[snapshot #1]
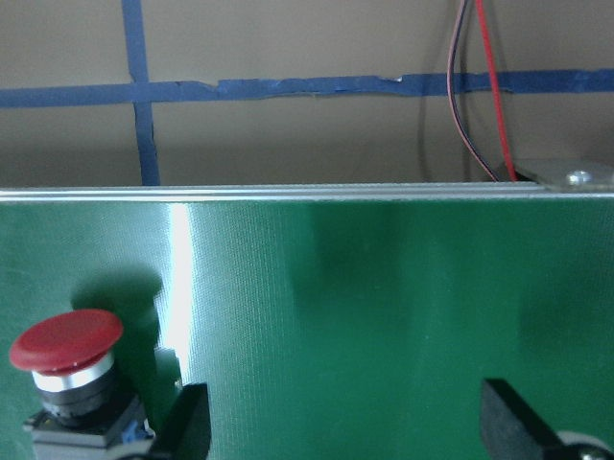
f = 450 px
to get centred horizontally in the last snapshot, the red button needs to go right.
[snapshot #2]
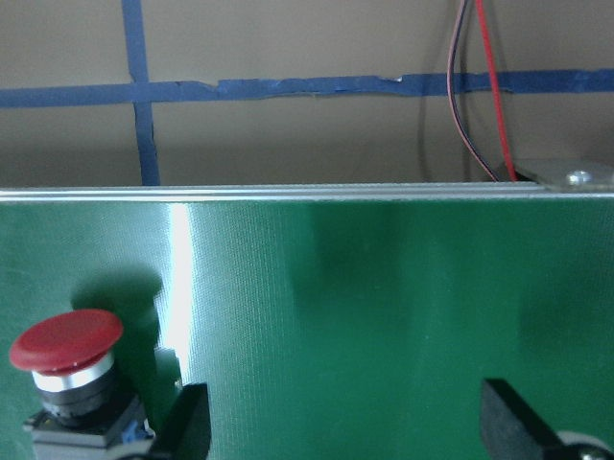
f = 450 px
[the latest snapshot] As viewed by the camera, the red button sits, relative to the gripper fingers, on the left.
